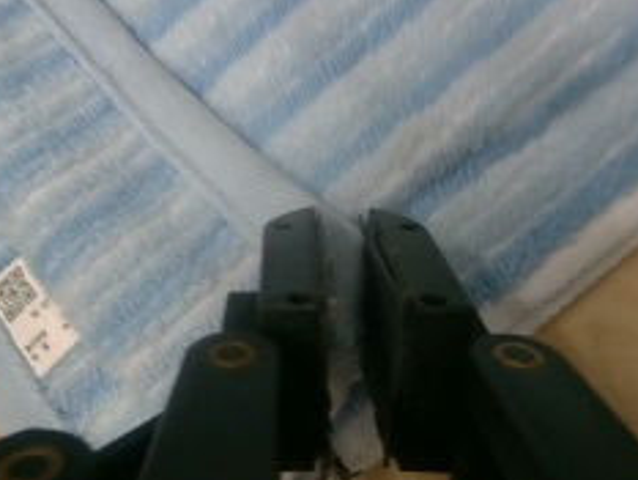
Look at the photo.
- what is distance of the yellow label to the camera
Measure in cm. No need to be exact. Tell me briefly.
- I can't see the yellow label here.
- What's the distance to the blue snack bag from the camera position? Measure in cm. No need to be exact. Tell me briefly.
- I can't see the blue snack bag here.
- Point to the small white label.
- (28, 308)
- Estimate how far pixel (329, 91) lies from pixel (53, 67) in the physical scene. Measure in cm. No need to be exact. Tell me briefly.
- Measured in 3D, the distance from pixel (53, 67) to pixel (329, 91) is 7 centimetres.
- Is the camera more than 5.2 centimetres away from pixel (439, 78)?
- yes
